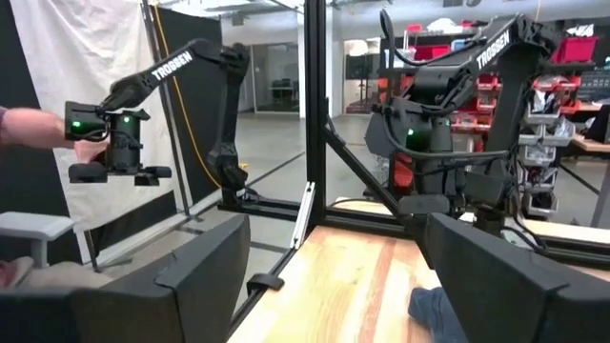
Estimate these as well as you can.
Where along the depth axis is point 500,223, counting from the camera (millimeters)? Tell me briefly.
About 591 mm.
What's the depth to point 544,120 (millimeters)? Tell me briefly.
1800 mm from the camera.
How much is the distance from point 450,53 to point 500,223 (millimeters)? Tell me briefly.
~342 mm
